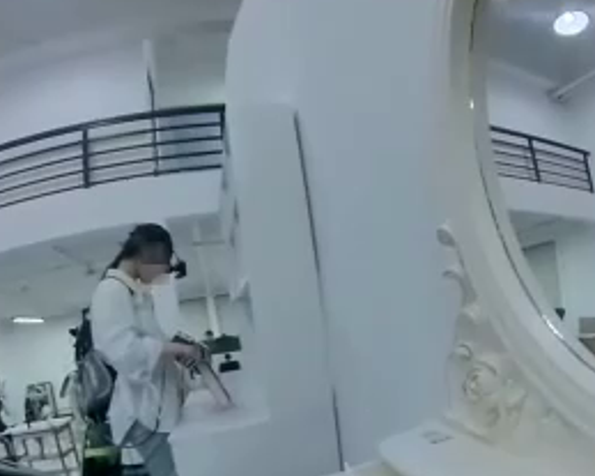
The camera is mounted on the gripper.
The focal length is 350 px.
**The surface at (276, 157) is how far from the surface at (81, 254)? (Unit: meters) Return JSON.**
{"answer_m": 3.36}

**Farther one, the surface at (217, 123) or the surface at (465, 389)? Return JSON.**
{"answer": "surface at (217, 123)"}

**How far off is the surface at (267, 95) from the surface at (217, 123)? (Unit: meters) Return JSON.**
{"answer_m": 2.31}

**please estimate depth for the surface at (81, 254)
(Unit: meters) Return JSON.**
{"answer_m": 3.68}

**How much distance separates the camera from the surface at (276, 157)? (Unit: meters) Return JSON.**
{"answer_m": 1.30}

